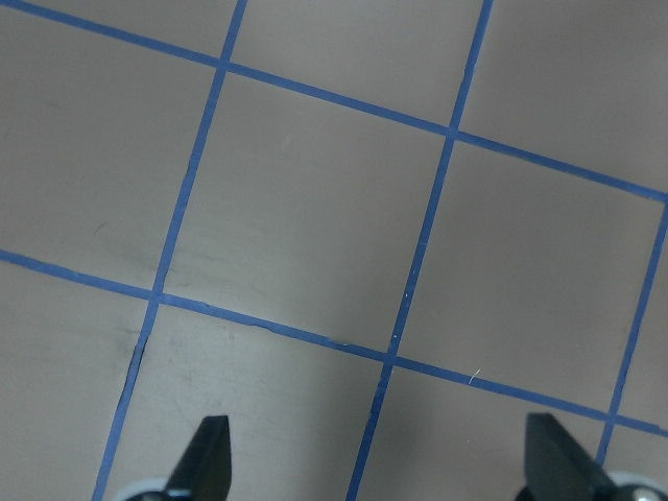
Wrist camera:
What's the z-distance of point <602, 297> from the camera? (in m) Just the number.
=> 0.503
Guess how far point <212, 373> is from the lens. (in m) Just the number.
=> 0.479
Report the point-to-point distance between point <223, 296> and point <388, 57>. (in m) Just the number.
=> 0.294
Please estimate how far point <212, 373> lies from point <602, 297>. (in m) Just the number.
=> 0.407
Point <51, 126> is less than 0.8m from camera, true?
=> Yes.
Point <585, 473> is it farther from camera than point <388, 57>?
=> No.
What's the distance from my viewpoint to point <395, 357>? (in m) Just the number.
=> 0.489
